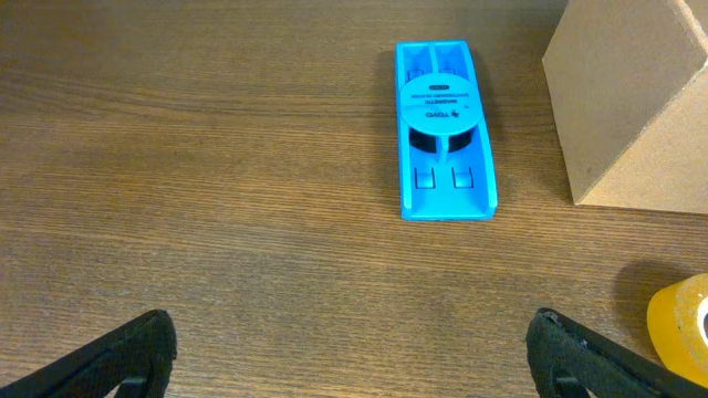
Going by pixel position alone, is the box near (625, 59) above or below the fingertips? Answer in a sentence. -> The box near (625, 59) appears above the fingertips in the photo.
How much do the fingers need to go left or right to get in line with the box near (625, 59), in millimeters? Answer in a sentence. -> The lateral move that lines the hand up with the box near (625, 59) is 132 millimeters to the right.
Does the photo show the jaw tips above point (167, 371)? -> Yes.
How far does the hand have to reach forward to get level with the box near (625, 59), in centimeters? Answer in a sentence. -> Along the tool axis, the box near (625, 59) sits beyond the tool tip by 11.5 centimeters.
